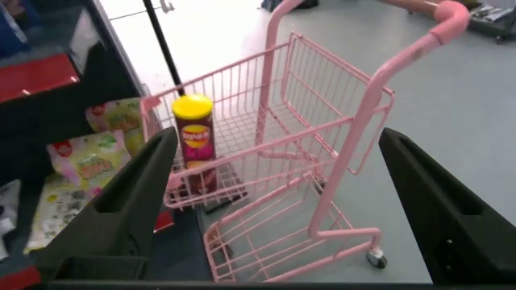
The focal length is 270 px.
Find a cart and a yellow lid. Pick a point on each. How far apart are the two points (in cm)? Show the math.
Cart: at (312, 113), depth ≈ 176.8 cm
Yellow lid: at (192, 107), depth ≈ 46.0 cm
Gap in the image plane ≈ 50.0 cm
Depth gap = 176.8 − 46.0 = 130.8 cm
Total distance = √(gap in the image plane² + depth gap²) = √(50.0² + 130.8²) = 140.0 cm
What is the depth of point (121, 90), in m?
0.735
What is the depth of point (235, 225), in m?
1.163
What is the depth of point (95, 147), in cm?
61.7
